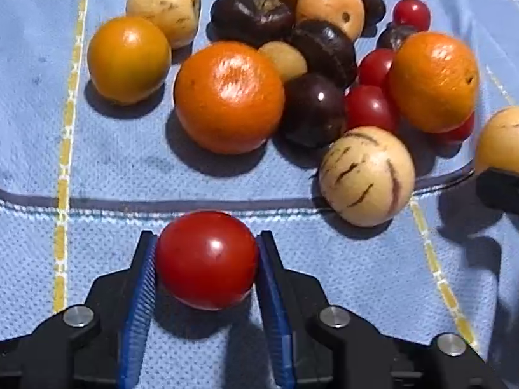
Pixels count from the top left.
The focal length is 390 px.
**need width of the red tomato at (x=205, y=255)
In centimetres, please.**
I'd say 3 cm.

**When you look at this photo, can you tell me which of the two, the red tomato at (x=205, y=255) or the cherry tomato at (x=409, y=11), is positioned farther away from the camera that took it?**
Looks like the cherry tomato.

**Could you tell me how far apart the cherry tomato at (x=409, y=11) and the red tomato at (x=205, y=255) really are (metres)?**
About 0.22 m apart.

